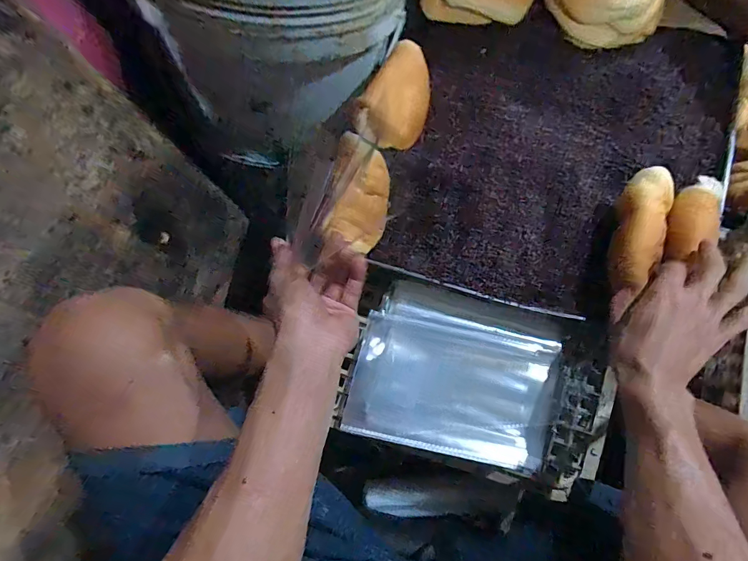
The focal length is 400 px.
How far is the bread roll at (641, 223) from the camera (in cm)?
43.9
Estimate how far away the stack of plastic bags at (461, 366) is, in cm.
48.6
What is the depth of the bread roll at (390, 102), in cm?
48.2
